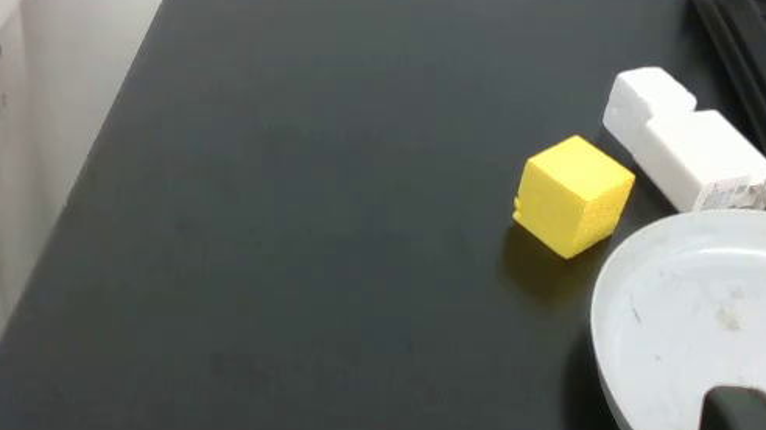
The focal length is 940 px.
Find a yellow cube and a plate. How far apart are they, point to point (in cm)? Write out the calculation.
Yellow cube: pixel (575, 189), depth: about 41.9 cm
Plate: pixel (762, 301), depth: about 42.7 cm
Gap across the image: about 9.9 cm
Depth gap = 42.7 - 41.9 = 0.8 cm
Straight-line distance = sqrt(gap across the image^2 + depth gap^2) = sqrt(9.9^2 + 0.8^2) = 9.9 cm
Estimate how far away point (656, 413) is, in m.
0.366
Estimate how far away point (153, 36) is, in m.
0.534
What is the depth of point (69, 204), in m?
0.414
